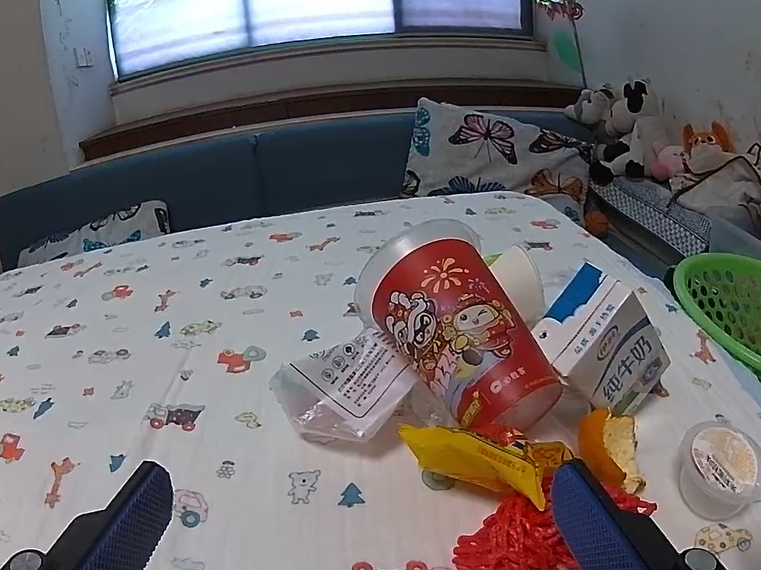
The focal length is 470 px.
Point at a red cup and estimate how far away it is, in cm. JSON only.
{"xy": [428, 291], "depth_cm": 25.1}
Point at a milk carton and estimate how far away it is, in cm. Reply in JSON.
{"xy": [598, 339], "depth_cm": 23.4}
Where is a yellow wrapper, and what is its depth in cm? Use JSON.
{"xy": [518, 466], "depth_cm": 19.6}
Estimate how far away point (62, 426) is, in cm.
34.9
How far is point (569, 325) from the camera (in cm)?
24.8
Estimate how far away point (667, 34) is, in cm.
103.8
